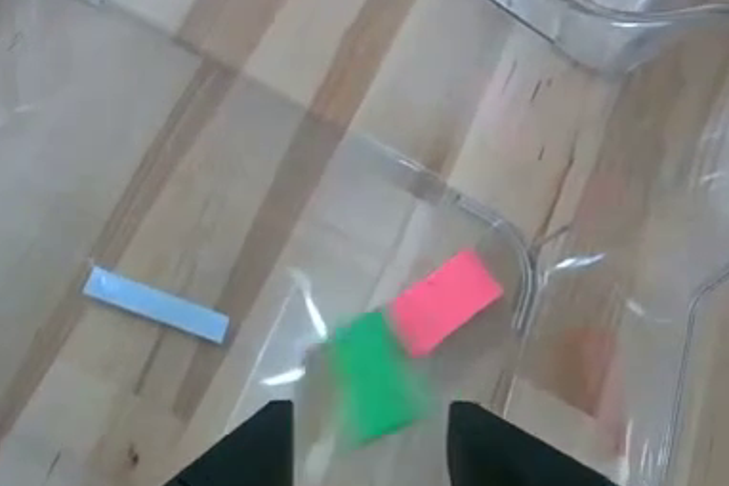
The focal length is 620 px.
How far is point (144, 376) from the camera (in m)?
0.18
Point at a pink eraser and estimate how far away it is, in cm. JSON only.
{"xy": [458, 290], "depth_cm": 21.7}
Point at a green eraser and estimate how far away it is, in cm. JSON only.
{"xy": [378, 384], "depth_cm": 20.4}
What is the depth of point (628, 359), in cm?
23.9
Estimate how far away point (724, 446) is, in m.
0.24
